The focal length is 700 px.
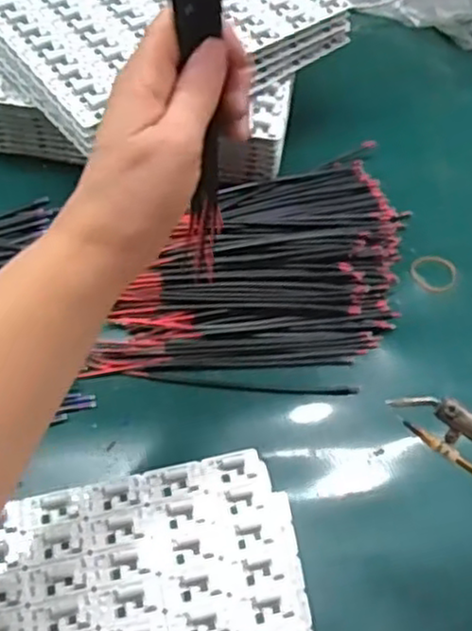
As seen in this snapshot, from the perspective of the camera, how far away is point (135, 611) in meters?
0.371

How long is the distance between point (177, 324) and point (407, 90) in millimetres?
338

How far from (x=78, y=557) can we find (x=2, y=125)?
0.358 m

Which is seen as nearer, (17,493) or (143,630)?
(143,630)

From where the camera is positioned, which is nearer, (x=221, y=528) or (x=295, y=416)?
(x=221, y=528)

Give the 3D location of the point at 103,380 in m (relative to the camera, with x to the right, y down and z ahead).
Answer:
(-0.090, 0.044, 0.477)

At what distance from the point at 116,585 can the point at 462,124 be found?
19.38 inches

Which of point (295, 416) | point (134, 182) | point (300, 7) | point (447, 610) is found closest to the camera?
point (134, 182)

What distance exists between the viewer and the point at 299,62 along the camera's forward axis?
560mm

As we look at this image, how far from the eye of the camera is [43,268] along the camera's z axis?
0.980ft

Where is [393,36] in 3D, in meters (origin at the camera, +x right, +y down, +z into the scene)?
(0.161, -0.285, 0.711)

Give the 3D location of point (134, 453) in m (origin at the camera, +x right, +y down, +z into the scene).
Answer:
(-0.064, 0.087, 0.448)

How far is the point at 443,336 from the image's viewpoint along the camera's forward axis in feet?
1.627

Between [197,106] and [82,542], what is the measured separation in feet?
0.799

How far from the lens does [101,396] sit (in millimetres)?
470

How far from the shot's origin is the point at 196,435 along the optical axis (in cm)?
45.6

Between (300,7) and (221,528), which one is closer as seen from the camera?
(221,528)

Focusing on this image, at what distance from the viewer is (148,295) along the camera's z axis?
1.616ft

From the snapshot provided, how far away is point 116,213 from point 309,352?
0.228 m

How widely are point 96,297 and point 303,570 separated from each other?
211mm

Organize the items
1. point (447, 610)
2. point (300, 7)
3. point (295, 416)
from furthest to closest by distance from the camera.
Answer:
point (300, 7)
point (295, 416)
point (447, 610)

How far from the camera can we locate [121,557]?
38.8 centimetres

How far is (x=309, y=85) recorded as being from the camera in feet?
2.202
